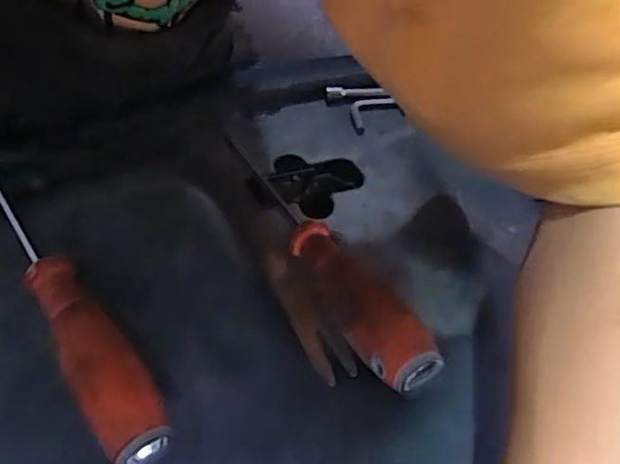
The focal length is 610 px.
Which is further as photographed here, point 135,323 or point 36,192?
point 36,192

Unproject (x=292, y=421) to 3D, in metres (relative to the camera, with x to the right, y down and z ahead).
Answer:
(-0.009, 0.089, 0.292)

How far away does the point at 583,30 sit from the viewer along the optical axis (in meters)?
0.20

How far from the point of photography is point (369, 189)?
1.342 feet

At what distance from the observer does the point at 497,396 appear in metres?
0.31

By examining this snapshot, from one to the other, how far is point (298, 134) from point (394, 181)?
0.286 ft

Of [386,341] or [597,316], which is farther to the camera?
[386,341]

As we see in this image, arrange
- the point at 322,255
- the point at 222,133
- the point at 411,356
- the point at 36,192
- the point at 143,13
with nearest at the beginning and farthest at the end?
1. the point at 143,13
2. the point at 411,356
3. the point at 322,255
4. the point at 36,192
5. the point at 222,133

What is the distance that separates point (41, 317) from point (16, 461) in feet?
0.22

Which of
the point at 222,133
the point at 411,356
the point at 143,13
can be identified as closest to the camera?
the point at 143,13

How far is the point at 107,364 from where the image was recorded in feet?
0.85

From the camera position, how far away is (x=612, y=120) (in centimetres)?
20.9

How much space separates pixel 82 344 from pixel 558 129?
0.21 metres

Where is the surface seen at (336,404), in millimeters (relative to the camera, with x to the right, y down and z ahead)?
(12, 82, 296)

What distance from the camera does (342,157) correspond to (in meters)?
0.44

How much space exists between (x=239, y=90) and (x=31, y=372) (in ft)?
0.92

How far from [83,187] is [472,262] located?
0.25 m

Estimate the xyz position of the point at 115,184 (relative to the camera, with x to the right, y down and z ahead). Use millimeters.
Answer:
(-133, -32, 404)

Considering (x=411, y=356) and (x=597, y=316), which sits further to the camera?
(x=411, y=356)

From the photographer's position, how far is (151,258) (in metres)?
0.34

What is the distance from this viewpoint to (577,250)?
23.3 cm

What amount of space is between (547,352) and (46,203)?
294 mm

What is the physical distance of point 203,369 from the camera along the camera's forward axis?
0.982 ft
